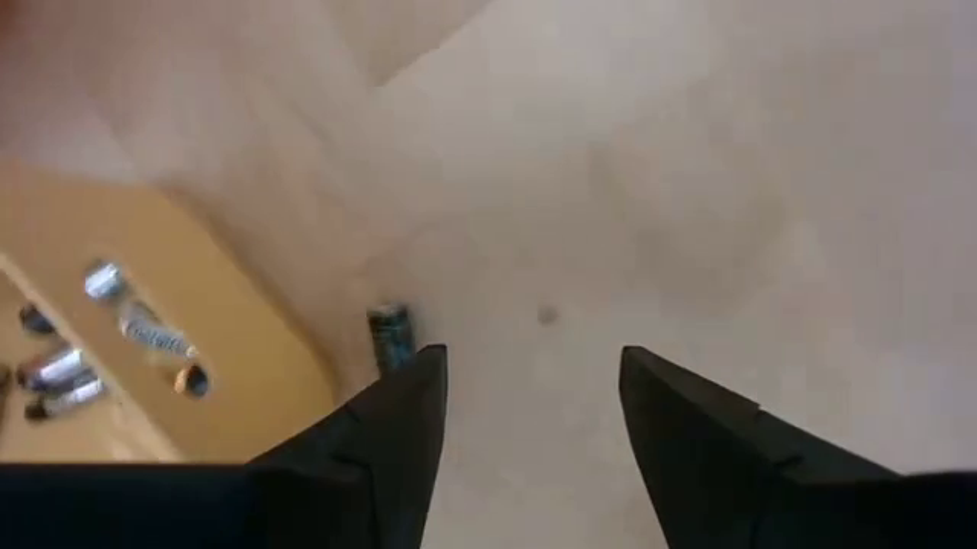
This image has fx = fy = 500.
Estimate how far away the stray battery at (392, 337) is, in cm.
17.4
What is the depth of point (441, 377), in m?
0.094
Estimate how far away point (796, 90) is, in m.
0.140
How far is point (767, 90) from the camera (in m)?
0.141
